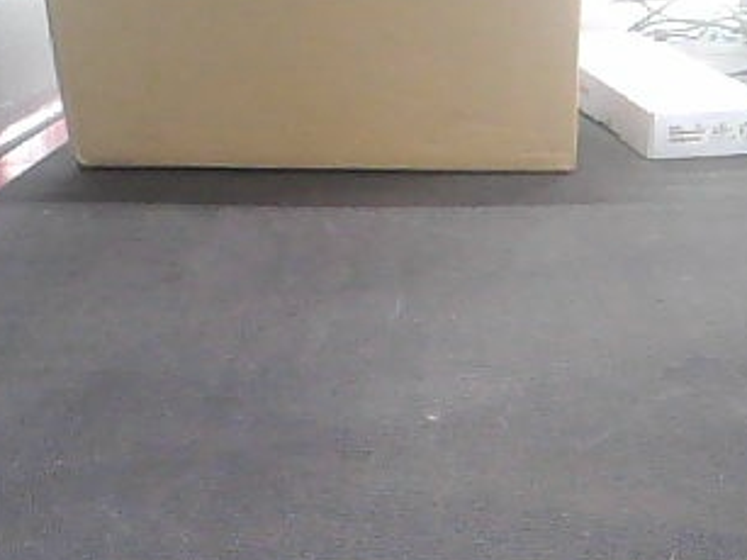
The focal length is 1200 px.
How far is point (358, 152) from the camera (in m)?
1.097
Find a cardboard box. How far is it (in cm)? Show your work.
Pixel: (234, 25)
Endpoints: (52, 30), (575, 30)
Size in the image = 575 - 52 = 523 px
Physical size ≈ 45.1 cm
Depth = focal length × physical size / size in the image = 1200 × 45.1 / 523 = 103.5 cm
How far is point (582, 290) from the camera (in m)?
0.796
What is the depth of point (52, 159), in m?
1.155
